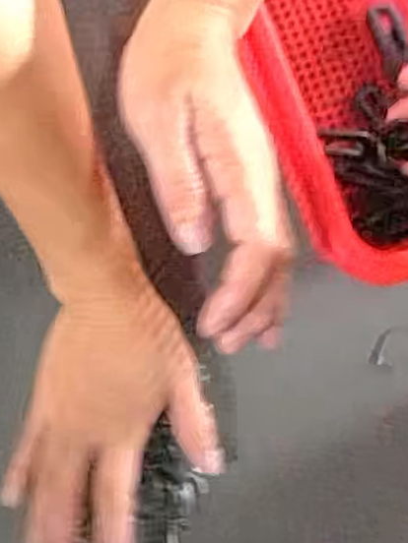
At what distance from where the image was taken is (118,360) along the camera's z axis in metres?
0.380

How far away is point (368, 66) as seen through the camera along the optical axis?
472 mm

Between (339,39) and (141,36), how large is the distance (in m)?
0.234

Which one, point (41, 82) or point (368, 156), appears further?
point (368, 156)

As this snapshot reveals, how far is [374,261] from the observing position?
0.327m

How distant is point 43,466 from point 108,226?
0.138 meters

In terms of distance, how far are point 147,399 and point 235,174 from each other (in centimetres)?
15.7

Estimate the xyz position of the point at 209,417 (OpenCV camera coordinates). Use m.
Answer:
(0.003, 0.081, 0.398)

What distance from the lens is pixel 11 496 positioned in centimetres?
39.7

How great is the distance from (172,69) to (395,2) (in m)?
0.274

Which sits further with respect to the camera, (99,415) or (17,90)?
(99,415)

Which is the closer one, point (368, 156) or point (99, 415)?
point (99, 415)

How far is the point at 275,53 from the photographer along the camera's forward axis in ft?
1.126

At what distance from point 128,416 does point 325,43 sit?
0.284m

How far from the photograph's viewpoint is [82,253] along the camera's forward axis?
14.09 inches

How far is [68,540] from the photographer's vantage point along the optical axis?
1.237 ft

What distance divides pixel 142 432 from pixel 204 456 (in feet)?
0.128

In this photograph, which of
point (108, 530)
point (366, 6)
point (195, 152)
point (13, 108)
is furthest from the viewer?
point (366, 6)

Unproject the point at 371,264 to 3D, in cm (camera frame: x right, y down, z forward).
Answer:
(7.6, -0.4, 32.7)

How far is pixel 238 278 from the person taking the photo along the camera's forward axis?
27.9cm

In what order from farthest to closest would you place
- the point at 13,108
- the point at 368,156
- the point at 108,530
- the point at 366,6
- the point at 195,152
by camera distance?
the point at 366,6 → the point at 368,156 → the point at 108,530 → the point at 13,108 → the point at 195,152

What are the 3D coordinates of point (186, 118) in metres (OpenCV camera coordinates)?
(-0.007, -0.061, 0.275)

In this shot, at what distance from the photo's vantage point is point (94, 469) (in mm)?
378
